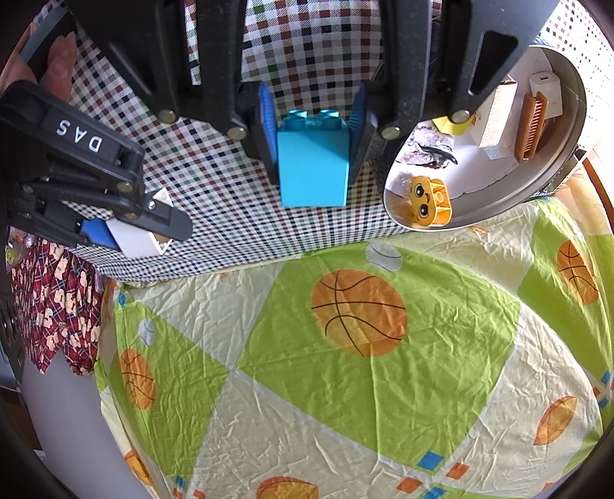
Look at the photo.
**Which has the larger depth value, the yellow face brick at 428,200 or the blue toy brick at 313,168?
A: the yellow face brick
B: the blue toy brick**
A

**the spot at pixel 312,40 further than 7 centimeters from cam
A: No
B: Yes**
B

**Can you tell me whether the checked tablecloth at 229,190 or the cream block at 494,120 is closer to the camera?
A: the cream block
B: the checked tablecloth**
A

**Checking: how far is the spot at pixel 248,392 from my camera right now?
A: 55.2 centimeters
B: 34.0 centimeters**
B

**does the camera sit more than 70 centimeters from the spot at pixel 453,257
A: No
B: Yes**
A

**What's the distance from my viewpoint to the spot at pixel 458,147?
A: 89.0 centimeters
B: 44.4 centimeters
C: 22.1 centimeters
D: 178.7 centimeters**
C

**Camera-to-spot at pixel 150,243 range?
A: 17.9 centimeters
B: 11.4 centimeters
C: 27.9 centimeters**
B

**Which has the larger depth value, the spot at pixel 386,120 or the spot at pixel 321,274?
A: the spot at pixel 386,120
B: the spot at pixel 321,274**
B

